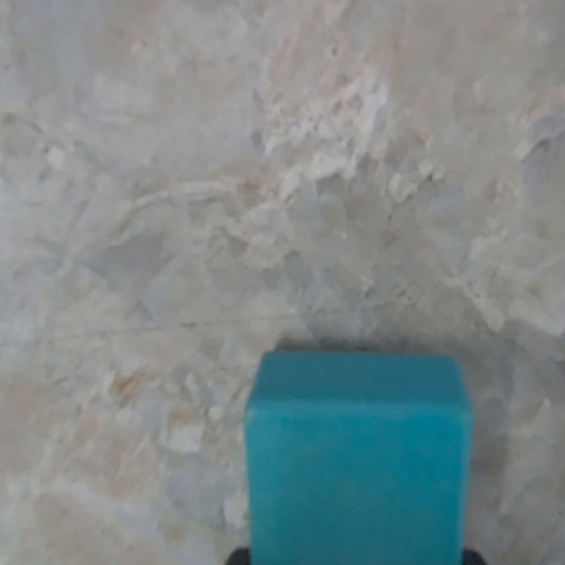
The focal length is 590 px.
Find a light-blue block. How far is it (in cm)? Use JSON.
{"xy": [355, 420], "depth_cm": 7.6}
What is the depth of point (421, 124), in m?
0.083
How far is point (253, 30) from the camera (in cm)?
7.6
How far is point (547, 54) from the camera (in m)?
0.082
